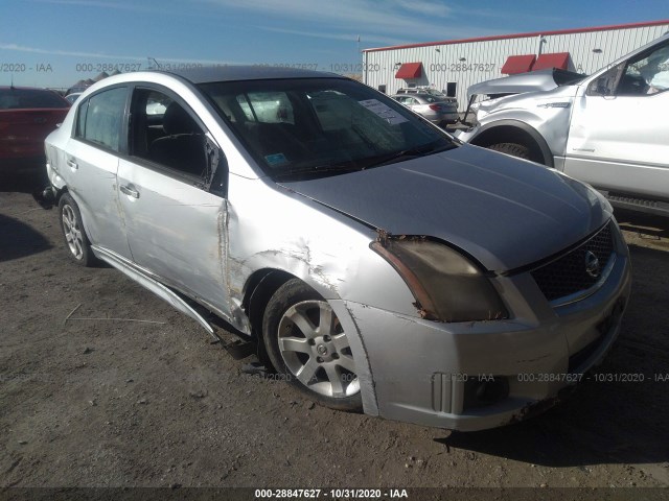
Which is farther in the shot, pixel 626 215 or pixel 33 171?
pixel 33 171

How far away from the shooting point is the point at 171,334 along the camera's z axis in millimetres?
3518

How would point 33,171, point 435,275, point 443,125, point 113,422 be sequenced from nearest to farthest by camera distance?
point 435,275, point 113,422, point 33,171, point 443,125

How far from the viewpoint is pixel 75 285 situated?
4.39 metres

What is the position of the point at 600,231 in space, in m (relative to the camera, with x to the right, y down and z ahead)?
(1.26, -0.09, 2.52)

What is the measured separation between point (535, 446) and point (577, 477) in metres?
0.22

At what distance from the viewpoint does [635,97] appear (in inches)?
178

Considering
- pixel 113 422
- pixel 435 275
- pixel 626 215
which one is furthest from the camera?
pixel 626 215

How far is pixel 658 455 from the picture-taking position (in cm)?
224

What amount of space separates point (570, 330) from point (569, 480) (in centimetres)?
61

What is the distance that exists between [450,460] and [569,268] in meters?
0.96

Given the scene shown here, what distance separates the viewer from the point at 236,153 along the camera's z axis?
2705mm

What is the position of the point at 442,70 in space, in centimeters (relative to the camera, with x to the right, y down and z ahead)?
(798, -1330, 3925)

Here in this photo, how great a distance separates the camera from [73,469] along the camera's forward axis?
2.33 meters

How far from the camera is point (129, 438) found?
8.22 feet

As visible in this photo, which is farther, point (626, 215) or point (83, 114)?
point (626, 215)

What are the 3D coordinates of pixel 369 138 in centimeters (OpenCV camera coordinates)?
(21, -67, 319)

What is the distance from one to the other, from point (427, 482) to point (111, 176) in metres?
2.75

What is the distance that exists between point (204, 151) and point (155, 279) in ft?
3.42

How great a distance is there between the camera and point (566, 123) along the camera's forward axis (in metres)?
4.93

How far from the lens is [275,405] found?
8.91 ft

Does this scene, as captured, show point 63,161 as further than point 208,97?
Yes

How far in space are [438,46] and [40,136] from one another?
36608mm
